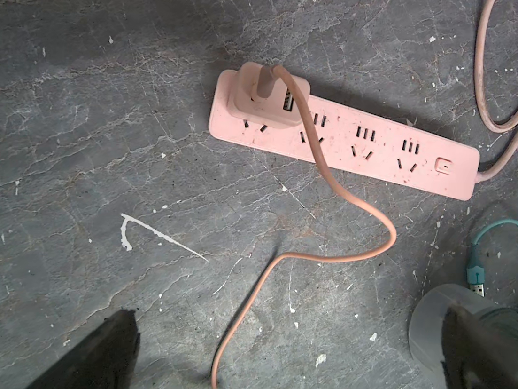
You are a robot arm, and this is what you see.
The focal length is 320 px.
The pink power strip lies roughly 16.8 centimetres from the fingertips.
